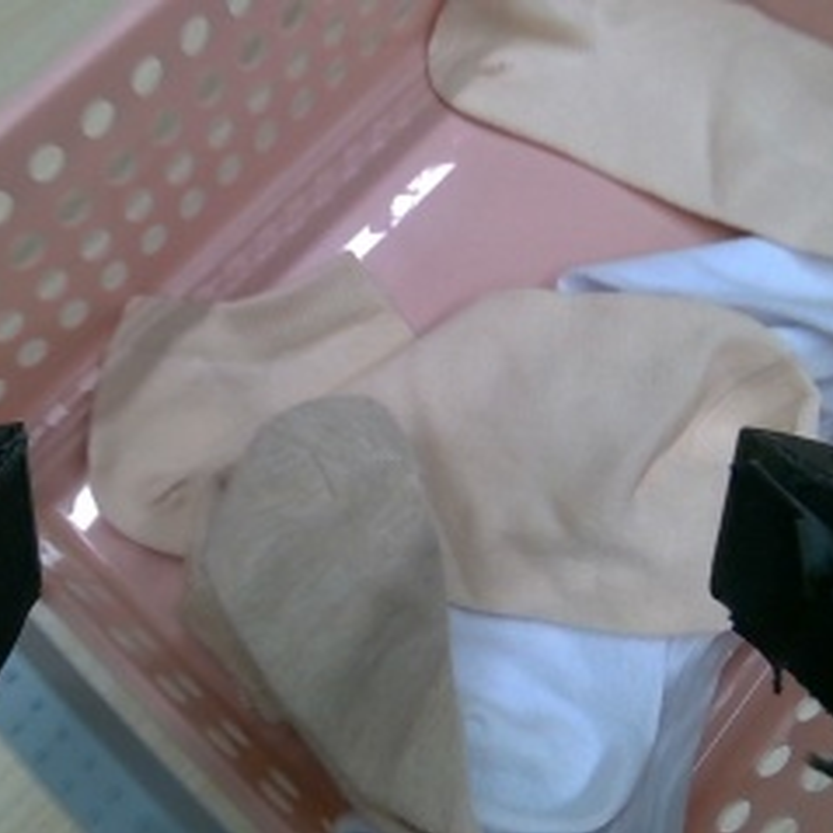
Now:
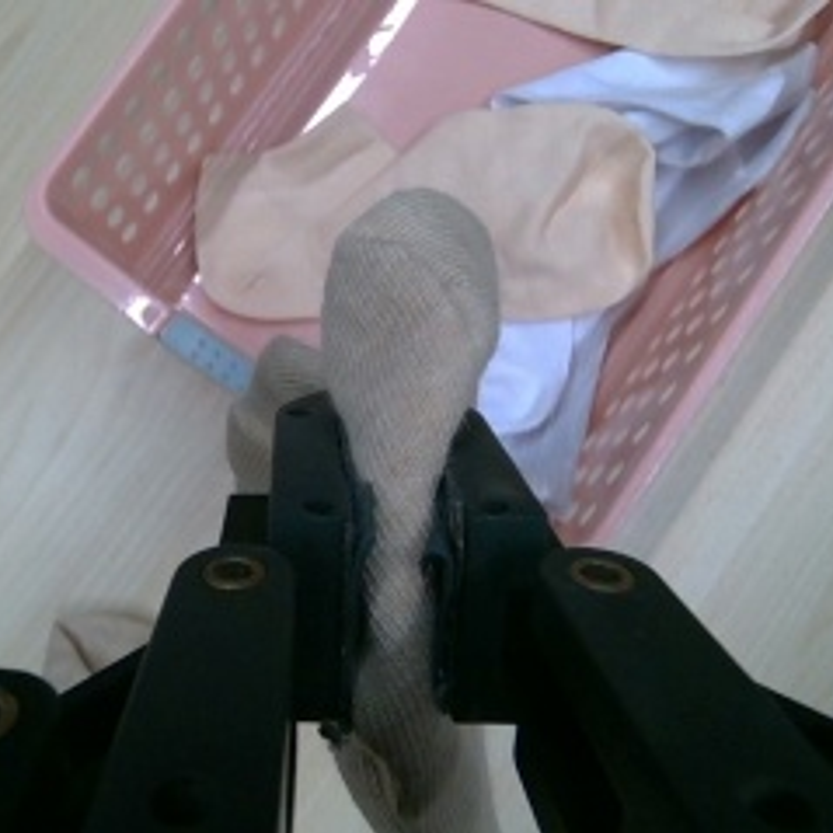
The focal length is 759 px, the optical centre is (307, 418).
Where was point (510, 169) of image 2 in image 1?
[587, 385]
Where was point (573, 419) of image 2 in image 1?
[658, 814]
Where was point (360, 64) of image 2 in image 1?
[377, 206]
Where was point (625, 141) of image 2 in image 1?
[773, 368]
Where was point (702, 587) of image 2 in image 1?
out of view
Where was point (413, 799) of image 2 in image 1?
moved
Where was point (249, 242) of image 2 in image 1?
[173, 431]
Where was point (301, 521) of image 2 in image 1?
on the gripper
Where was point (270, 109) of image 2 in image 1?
[239, 247]
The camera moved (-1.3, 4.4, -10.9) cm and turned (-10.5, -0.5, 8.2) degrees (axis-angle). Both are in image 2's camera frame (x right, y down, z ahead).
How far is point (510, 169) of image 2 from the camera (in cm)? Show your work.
Same point in image 1: (587, 385)
Lens distortion: small
Without the rotation = (587, 385) rotated by (10.5, 0.5, -8.2) degrees = (585, 201)
Shift in x = 585 − 510 = 75 px
Pixels from centre = 585 − 307 = 278 px
Depth = (focal length × move right − pixels from centre × move ahead) / shift = (759 × (-1.3) − 278 × (-10.9)) / 75 = (-986.7 − (-3030.2)) / 75 = 2043.5 / 75 = 27.2 cm
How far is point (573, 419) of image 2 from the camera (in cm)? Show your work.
Same point in image 1: (658, 814)
Lens distortion: small
Without the rotation = (658, 814) rotated by (10.5, 0.5, -8.2) degrees = (682, 603)
Shift in y = 603 − 419 = 184 px
Pixels from centre = 603 − 418 = 185 px
Depth = (focal length × move down − pixels from centre × move ahead) / shift = (759 × 4.4 − 185 × (-10.9)) / 184 = (3339.6 − (-2016.5)) / 184 = 5356.1 / 184 = 29.1 cm
